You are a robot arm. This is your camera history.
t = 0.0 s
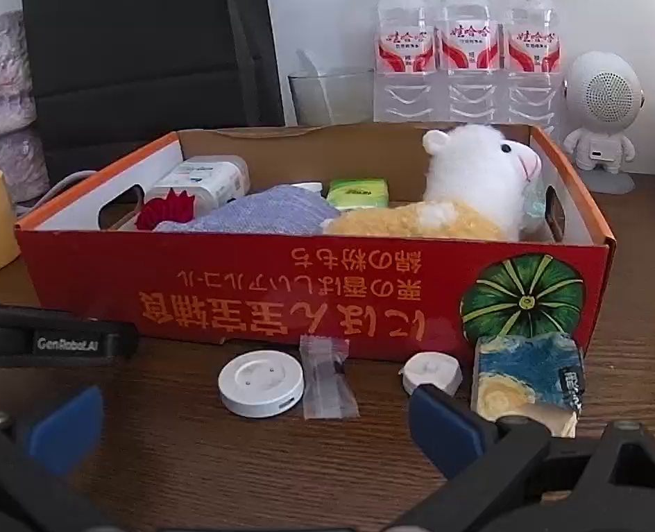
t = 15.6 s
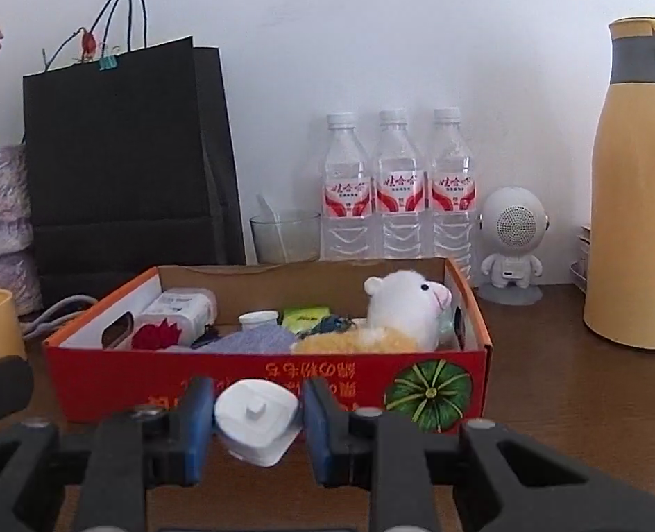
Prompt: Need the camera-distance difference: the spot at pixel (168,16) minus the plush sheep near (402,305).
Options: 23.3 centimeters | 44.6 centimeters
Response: 23.3 centimeters

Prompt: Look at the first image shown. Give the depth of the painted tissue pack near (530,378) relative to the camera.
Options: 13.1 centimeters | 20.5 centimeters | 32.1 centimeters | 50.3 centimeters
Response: 20.5 centimeters

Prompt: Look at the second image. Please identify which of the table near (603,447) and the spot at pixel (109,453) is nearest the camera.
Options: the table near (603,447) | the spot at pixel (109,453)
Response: the spot at pixel (109,453)

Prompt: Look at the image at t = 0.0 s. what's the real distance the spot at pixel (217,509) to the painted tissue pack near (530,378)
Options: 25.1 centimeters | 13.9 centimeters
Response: 13.9 centimeters

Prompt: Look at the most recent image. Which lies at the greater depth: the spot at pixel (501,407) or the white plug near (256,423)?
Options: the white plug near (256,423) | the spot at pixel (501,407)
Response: the spot at pixel (501,407)

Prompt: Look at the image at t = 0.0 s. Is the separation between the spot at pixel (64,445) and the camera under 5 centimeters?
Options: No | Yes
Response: No

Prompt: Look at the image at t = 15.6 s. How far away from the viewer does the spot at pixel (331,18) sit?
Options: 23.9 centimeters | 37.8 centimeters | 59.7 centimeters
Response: 59.7 centimeters

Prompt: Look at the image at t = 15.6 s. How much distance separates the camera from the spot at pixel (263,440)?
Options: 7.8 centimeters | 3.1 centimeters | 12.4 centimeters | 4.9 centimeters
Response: 12.4 centimeters

